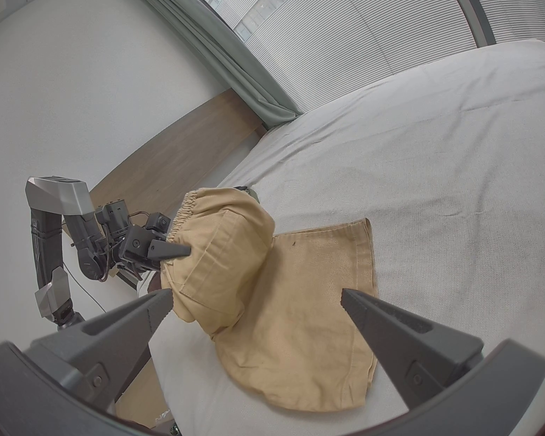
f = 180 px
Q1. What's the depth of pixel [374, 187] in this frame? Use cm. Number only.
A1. 31.5

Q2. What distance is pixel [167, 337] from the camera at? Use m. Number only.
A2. 0.353

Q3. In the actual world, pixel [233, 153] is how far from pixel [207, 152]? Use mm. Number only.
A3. 228

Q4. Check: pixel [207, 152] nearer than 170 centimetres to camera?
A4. yes

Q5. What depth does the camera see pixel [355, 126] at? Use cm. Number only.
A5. 53.8

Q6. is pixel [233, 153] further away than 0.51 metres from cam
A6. yes

